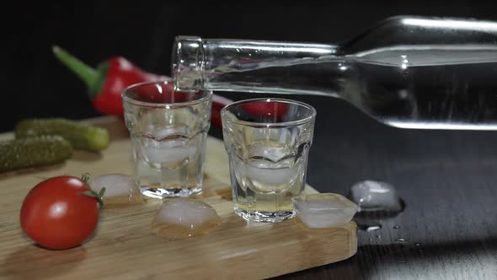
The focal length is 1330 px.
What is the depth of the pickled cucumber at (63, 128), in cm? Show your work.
Endpoints: (17, 124), (109, 141)
Real size: about 5.6 cm
Size in the image = sqrt((109 - 17)^2 + (141 - 124)^2) = 94 px
Depth = focal length * real size / size in the image = 1330 * 5.6 / 94 = 79.2 cm
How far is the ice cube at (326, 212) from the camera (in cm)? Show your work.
Endpoints: (295, 209), (359, 209)
Real size: about 3.2 cm
Size in the image = 359 - 295 = 64 px
Depth = focal length * real size / size in the image = 1330 * 3.2 / 64 = 66.5 cm
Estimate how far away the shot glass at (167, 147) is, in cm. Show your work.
Endpoints: (166, 80), (166, 198)
Real size: about 6.2 cm
Size in the image = 198 - 80 = 118 px
Depth = focal length * real size / size in the image = 1330 * 6.2 / 118 = 69.9 cm
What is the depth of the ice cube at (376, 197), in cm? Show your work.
Endpoints: (351, 196), (398, 195)
Real size: about 2.6 cm
Size in the image = sqrt((398 - 351)^2 + (196 - 195)^2) = 47 px
Depth = focal length * real size / size in the image = 1330 * 2.6 / 47 = 73.6 cm
